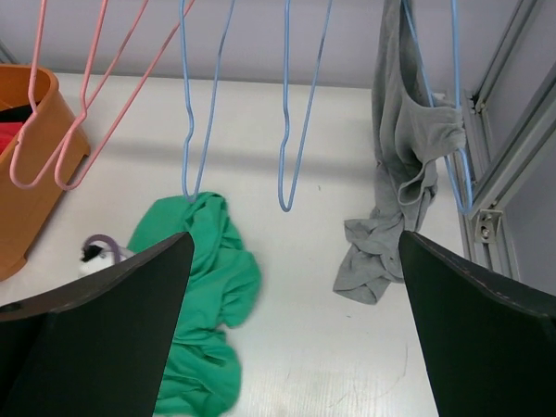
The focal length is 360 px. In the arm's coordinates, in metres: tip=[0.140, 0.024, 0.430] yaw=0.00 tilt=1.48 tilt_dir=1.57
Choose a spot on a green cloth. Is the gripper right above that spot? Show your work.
Green cloth: pixel (200, 385)
Spot straight below the gripper: (312, 384)
Offset right in the image ≈ -0.144 m
Offset up in the image ≈ -0.005 m
Image right, in the arm's axes = (cos(yaw), sin(yaw)) = (cos(0.00), sin(0.00)) = (1.000, 0.000)
Image up, in the arm's axes = (-sin(yaw), cos(yaw)) = (0.000, 1.000)
Move = offset right * image right + offset up * image up = -0.144 * (1.000, 0.000) + (-0.005) * (0.000, 1.000) = (-0.144, -0.005) m
New position = tip + move = (0.140, 0.024) + (-0.144, -0.005) = (-0.004, 0.019) m
Distance to move = sqrt((-0.144)^2 + (-0.005)^2) = 0.144 m
Lined up (within 0.02 m)? 0.144 >= 0.02, so no
